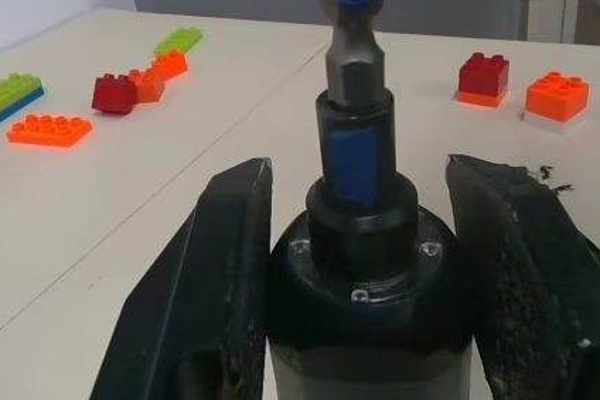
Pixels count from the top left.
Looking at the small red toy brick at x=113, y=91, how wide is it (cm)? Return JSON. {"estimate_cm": 3.4}
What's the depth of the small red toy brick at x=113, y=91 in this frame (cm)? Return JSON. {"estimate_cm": 44.9}
